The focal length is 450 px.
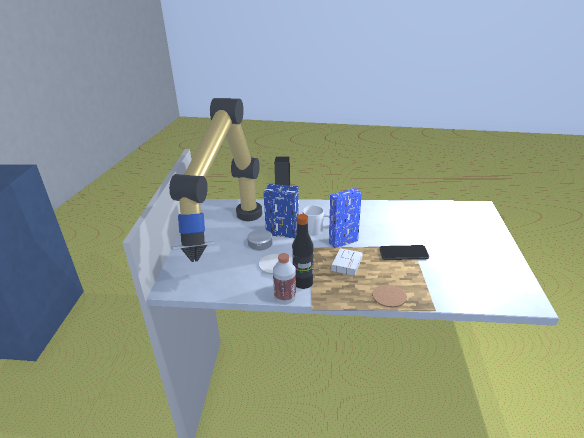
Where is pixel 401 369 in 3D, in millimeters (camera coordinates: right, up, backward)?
(515, -710, -2138)

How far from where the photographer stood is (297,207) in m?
1.547

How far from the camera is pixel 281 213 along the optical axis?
1522 mm

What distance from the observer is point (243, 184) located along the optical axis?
160.8cm

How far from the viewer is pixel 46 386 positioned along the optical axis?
2046 millimetres

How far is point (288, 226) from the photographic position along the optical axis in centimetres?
154.2

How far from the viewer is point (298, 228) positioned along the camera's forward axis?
49.00 inches

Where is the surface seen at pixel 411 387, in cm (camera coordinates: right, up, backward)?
(53.9, -76.2, -205.0)

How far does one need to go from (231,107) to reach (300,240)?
447 millimetres

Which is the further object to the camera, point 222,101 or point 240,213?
point 240,213

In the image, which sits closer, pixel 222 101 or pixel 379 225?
pixel 222 101

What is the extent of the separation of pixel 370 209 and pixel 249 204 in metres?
0.452

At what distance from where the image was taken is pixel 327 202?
5.810 ft

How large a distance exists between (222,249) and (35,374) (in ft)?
4.525

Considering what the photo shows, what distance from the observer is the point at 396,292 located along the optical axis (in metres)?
1.306

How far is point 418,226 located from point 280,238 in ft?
1.574

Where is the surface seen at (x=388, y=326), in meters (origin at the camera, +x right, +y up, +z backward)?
(0.503, -0.563, -2.379)

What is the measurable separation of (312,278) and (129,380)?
4.197ft

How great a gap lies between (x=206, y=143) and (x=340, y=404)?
52.16 inches

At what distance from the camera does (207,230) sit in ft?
5.315
